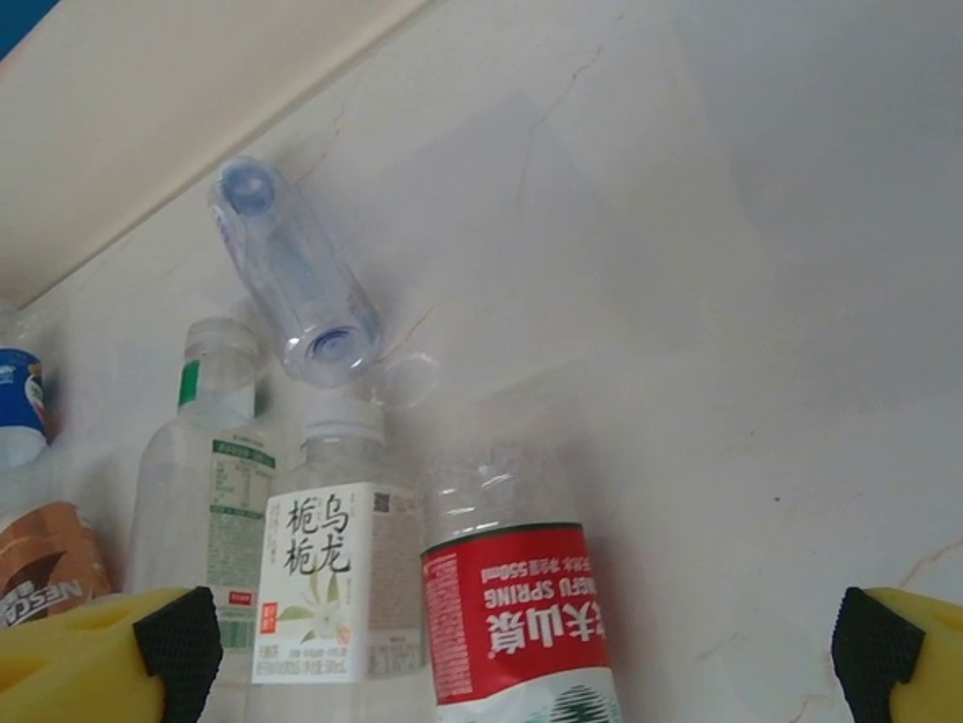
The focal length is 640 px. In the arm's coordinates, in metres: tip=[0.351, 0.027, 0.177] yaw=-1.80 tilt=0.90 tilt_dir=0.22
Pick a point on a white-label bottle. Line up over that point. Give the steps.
White-label bottle: at (337, 589)
Spot straight below the gripper: (745, 613)
Offset right in the picture ≈ -0.153 m
Offset up in the picture ≈ 0.008 m
Picture right, in the arm's axes = (cos(yaw), sin(yaw)) = (cos(-1.80), sin(-1.80)) = (-0.227, -0.974)
Picture up, in the arm's axes = (-sin(yaw), cos(yaw)) = (0.974, -0.227)
Move = offset right × picture right + offset up × picture up = -0.153 × (-0.227, -0.974) + 0.008 × (0.974, -0.227) = (0.043, 0.147) m
Goal = tip + move = (0.351, 0.027) + (0.043, 0.147) = (0.394, 0.174) m
Length of the move = √(0.043² + 0.147²) = 0.153 m
Lined up to begin with (within 0.02 m)? 0.153 ≥ 0.02, so no
